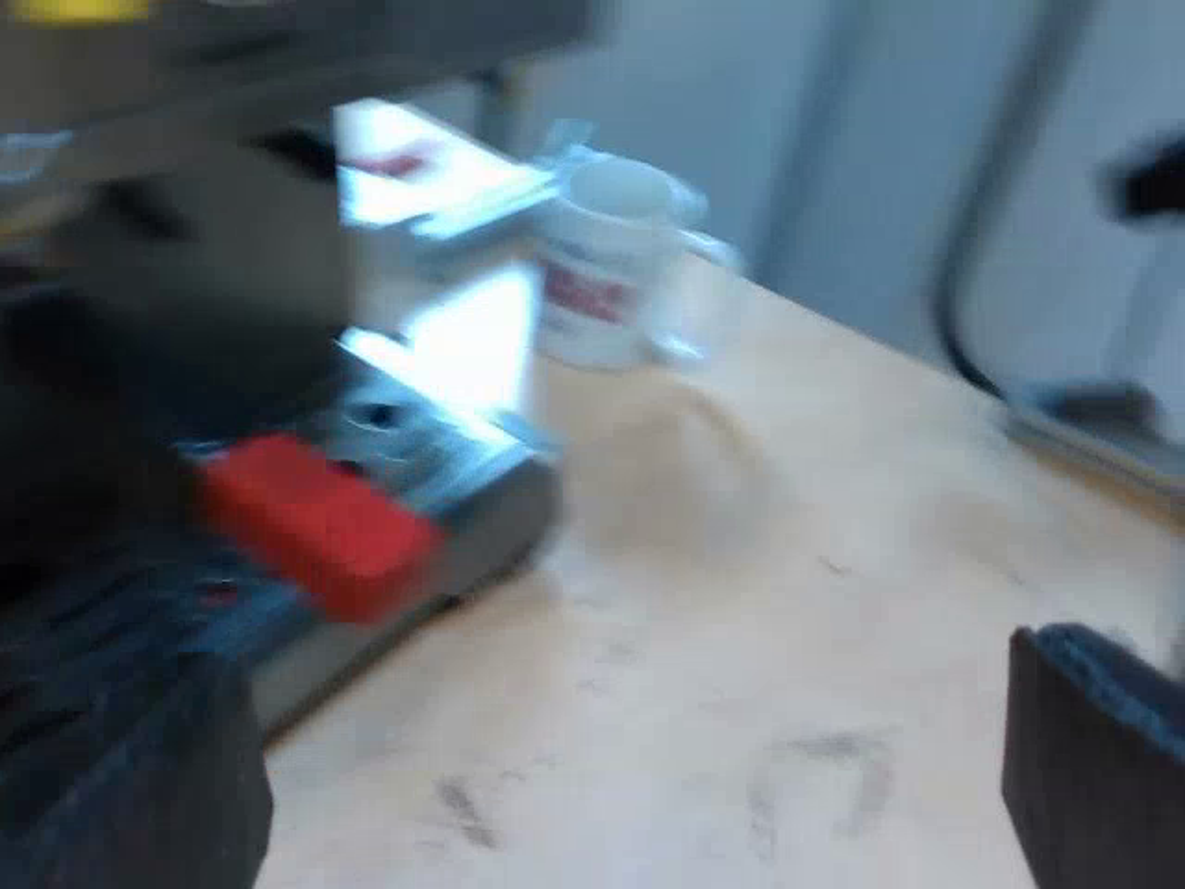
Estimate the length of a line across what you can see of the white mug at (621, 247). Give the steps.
Actual size ≈ 11.4 cm
Edge pixels: (539, 325), (686, 187)
Apparent size = √((686 - 539)² + (325 - 187)²) = 202 px
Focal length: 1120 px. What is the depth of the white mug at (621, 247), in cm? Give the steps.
Distance from the camera = focal length · actual size / apparent size = 1120 · 11.4 / 202 = 63.2 cm
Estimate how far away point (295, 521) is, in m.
0.22
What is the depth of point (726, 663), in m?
0.47
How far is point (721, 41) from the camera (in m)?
1.37
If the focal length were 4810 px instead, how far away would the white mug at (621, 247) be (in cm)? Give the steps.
Distance from the camera = focal length · actual size / apparent size = 4810 · 11.4 / 202 = 271.5 cm
